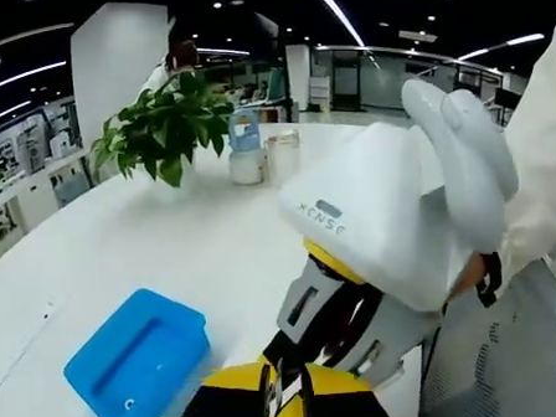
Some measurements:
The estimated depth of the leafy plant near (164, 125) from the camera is 49.4 cm.
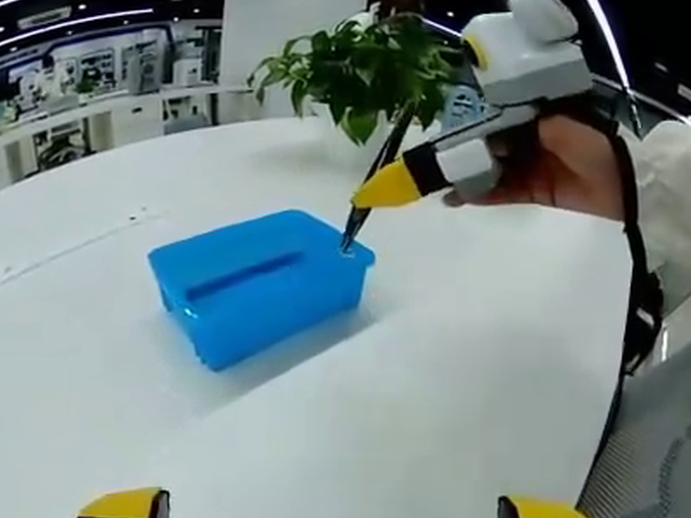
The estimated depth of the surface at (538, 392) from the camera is 26.5 cm.
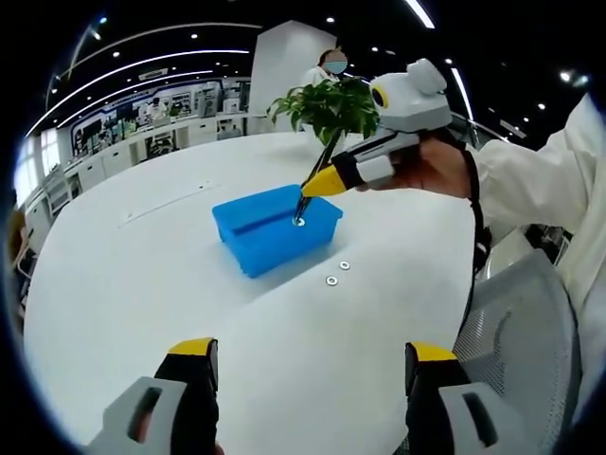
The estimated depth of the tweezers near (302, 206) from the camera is 22.8 cm.
